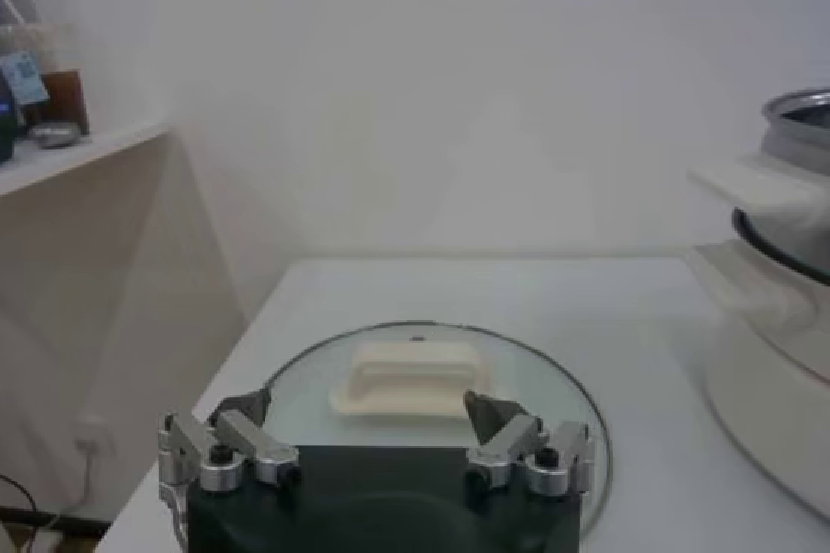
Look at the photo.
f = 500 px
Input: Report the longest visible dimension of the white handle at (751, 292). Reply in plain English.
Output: The length of the white handle at (751, 292) is about 7.9 centimeters.
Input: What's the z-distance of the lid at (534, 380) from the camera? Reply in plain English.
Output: The lid at (534, 380) lies at roughly 42.6 centimeters from the camera.
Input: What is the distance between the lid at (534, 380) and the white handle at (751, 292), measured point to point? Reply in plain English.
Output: The vector from the lid at (534, 380) to the white handle at (751, 292) has a length of 18.1 centimeters.
